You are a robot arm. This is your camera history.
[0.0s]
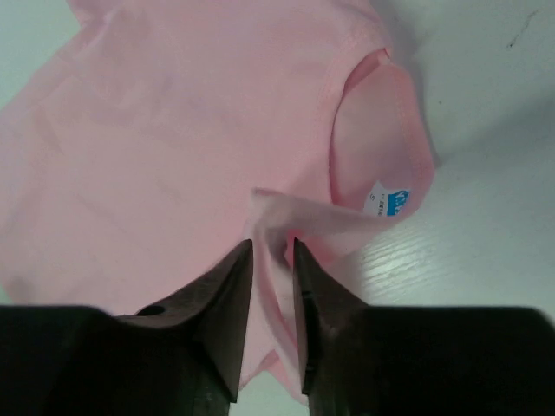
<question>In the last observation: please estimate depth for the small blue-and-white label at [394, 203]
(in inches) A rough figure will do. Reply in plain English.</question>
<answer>The distance from the camera to the small blue-and-white label at [394, 203] comes out to 8 inches.</answer>
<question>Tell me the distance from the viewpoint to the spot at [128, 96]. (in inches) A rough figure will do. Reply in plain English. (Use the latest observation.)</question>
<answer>The camera sees the spot at [128, 96] at a depth of 11 inches.</answer>
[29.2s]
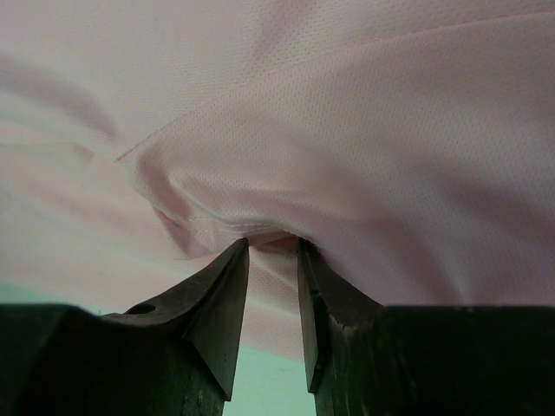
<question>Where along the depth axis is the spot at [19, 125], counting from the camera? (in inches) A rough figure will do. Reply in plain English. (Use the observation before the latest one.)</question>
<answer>The camera is separated from the spot at [19, 125] by 14 inches.</answer>
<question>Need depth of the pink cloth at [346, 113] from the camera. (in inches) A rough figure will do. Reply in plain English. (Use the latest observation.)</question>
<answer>In camera coordinates, the pink cloth at [346, 113] has a depth of 5 inches.</answer>
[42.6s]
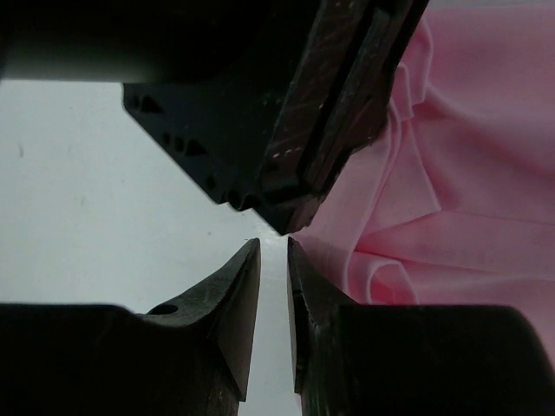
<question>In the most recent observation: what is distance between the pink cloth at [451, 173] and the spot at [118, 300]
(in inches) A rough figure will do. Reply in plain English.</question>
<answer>distance from the pink cloth at [451, 173] to the spot at [118, 300] is roughly 10 inches</answer>
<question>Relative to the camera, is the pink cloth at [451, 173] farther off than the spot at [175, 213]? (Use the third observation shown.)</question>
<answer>Nope</answer>
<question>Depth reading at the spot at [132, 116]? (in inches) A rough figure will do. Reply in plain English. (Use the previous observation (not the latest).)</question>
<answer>The camera is separated from the spot at [132, 116] by 6 inches.</answer>
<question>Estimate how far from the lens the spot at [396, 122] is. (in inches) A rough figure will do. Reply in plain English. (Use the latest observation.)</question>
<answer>The distance from the camera to the spot at [396, 122] is 6 inches.</answer>
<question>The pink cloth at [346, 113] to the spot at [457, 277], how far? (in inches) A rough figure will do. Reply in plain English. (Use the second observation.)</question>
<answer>As the crow flies, the pink cloth at [346, 113] to the spot at [457, 277] is 3 inches.</answer>
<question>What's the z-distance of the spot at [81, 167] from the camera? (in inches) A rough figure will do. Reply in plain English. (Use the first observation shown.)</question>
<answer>The camera is separated from the spot at [81, 167] by 13 inches.</answer>
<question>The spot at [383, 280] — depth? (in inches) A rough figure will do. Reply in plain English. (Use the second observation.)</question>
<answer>The photo places the spot at [383, 280] at a depth of 6 inches.</answer>
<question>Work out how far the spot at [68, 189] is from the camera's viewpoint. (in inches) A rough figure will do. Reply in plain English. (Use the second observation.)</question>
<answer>The distance from the camera to the spot at [68, 189] is 8 inches.</answer>
